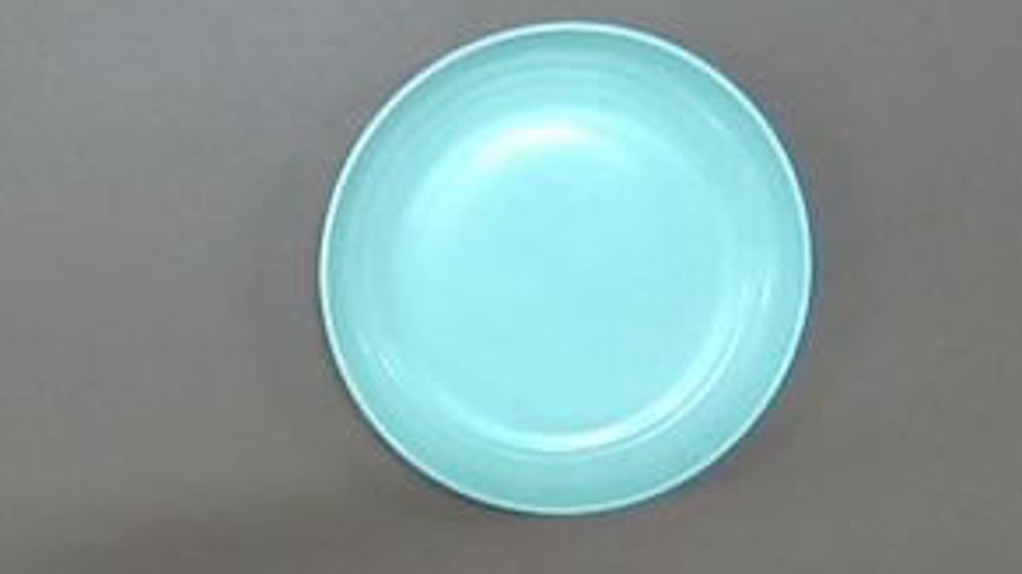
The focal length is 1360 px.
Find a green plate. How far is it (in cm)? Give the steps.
Location: (568, 246)
Opposite edges: (320, 269), (810, 269)
Apparent span = 810 - 320 = 490 px
True span ≈ 19.7 cm
Distance from the camera = focal length * true span / apparent span = 1360 * 19.7 / 490 = 54.7 cm
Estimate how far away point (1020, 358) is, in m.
0.575
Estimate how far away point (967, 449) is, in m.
0.580
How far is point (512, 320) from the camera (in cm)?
56.4
